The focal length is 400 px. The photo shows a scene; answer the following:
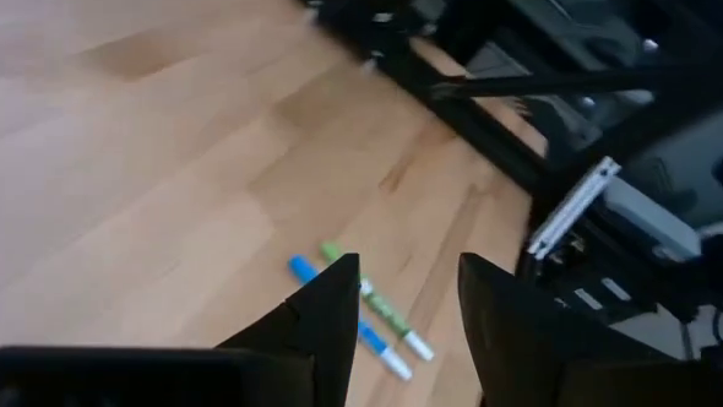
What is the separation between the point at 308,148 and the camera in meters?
0.420

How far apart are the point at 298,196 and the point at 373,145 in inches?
5.23

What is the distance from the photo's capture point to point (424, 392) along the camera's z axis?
1.094ft

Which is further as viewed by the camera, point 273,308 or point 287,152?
point 287,152

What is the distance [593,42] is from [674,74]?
0.525 metres

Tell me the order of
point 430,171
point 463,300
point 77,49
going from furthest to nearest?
point 430,171 > point 77,49 > point 463,300

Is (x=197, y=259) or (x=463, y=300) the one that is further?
(x=197, y=259)

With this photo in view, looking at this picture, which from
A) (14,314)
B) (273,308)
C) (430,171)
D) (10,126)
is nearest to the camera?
(273,308)

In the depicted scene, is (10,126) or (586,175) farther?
(586,175)

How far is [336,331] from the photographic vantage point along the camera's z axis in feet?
0.249

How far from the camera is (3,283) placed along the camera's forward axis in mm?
240

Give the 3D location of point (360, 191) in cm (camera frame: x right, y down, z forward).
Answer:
(-0.1, -1.2, 42.1)

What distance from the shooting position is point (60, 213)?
0.276 metres

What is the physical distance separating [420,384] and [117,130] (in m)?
0.334

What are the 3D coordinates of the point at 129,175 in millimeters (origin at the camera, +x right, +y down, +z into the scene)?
(-185, -22, 314)

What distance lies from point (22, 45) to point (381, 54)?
15.48 inches

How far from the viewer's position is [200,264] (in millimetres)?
302

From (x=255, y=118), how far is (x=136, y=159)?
0.126 metres

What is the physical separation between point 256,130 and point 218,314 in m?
0.192

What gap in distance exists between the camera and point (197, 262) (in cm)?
30.2

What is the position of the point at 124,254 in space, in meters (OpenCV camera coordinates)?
(-0.169, 0.036, 0.281)

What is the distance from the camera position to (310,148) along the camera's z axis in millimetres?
421

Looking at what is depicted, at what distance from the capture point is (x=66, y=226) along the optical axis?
0.897 feet
